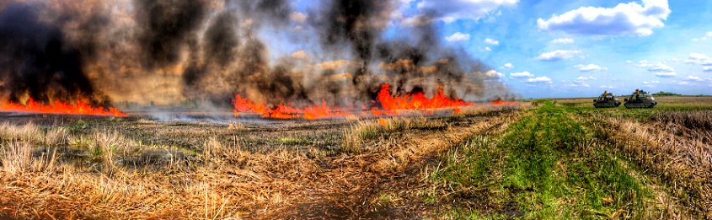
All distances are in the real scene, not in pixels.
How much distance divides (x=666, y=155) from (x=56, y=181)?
53.2 feet

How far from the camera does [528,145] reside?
13500 millimetres

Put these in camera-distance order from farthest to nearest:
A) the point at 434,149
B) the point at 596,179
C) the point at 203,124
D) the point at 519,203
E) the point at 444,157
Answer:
the point at 203,124
the point at 434,149
the point at 444,157
the point at 596,179
the point at 519,203

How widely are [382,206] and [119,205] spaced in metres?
5.60

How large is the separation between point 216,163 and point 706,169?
44.1 feet

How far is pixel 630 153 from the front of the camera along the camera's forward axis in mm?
11381

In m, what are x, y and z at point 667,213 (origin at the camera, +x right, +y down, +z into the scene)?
(5.22, 1.74, 6.32)

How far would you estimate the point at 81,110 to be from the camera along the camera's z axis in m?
47.6

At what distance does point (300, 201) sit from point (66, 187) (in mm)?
5659

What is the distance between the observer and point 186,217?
7195mm

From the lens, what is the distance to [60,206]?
7.77 metres

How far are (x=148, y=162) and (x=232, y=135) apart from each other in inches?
353

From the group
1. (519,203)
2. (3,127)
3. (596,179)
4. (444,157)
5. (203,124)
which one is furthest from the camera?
(203,124)

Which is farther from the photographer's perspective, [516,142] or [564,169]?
[516,142]

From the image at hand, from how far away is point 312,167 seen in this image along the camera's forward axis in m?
11.0

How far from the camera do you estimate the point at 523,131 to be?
18.4 meters

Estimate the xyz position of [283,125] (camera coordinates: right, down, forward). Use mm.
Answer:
(-5959, 1252, 29909)

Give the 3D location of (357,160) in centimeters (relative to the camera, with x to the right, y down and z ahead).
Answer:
(4, 164, 1188)

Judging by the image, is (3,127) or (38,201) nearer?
(38,201)

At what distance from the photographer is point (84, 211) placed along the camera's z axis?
295 inches

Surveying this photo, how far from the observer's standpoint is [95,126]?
26802 millimetres

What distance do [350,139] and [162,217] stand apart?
900cm

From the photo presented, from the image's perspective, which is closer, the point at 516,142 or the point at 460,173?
the point at 460,173
